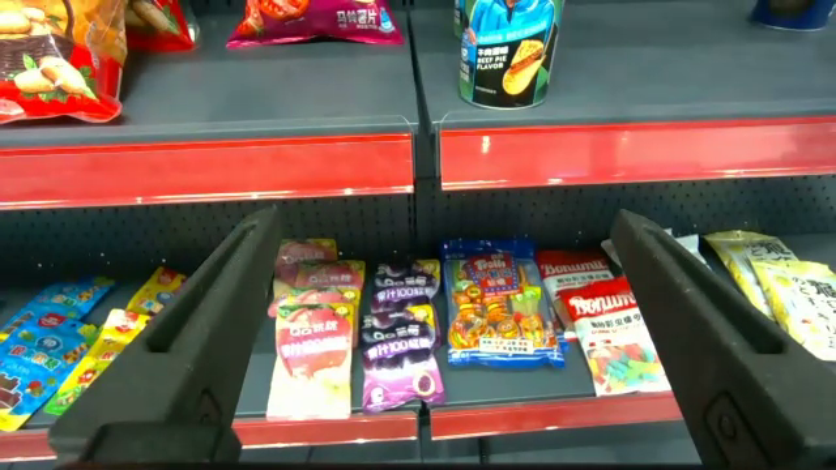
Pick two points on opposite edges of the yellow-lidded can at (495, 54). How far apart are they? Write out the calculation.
True size ≈ 6.2 cm
Edges: (460, 54), (553, 54)
Apparent size = 553 − 460 = 93 px
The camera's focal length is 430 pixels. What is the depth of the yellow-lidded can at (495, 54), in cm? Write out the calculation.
Distance = focal length × true size / apparent size = 430 × 6.2 / 93 = 28.7 cm
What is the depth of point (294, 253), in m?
0.716
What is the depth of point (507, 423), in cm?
57.0
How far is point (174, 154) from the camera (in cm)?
28.0
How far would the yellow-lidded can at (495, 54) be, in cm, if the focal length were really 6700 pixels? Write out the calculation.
Distance = focal length × true size / apparent size = 6700 × 6.2 / 93 = 446.7 cm
